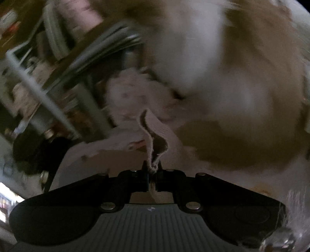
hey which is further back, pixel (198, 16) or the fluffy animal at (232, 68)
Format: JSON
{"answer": "fluffy animal at (232, 68)"}
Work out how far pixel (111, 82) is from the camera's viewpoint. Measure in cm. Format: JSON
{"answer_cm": 38.6}
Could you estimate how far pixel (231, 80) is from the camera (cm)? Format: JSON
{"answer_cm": 15.7}
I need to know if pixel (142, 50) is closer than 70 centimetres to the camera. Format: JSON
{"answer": true}
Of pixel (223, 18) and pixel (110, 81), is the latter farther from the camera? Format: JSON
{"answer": true}
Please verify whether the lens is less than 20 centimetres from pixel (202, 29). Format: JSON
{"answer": true}
